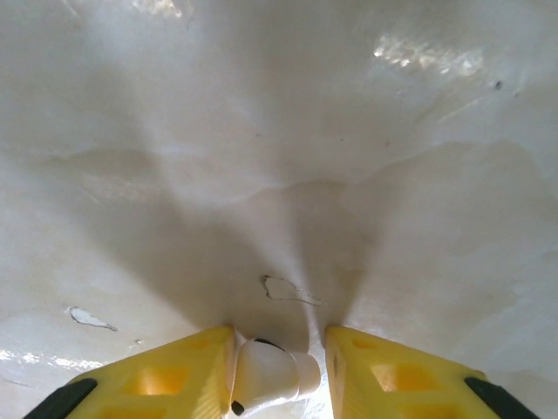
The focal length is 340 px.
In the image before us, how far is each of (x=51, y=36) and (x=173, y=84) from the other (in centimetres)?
2.0

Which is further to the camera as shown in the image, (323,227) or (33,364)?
(33,364)

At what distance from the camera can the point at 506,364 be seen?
0.10m

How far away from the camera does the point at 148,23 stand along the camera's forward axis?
0.05m

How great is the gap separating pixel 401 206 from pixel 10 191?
0.08m

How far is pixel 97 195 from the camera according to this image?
6.9 cm

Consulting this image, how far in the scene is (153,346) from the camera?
9.4 cm

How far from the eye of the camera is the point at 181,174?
0.07 meters

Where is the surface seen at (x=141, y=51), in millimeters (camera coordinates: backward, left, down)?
(-55, 22, -26)

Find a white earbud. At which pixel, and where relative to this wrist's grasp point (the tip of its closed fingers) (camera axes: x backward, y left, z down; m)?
(266,377), offset (0.010, 0.004, 0.005)

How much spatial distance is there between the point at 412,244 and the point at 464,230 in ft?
0.04

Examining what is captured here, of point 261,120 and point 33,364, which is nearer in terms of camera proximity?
point 261,120

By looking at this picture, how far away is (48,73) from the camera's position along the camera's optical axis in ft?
0.19

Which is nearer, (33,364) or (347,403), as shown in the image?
(347,403)

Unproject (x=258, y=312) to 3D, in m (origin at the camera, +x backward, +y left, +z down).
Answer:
(-0.086, 0.005, 0.025)

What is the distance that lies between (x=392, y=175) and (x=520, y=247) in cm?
3.6

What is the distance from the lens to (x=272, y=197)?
0.226ft

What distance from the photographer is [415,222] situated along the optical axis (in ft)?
0.23
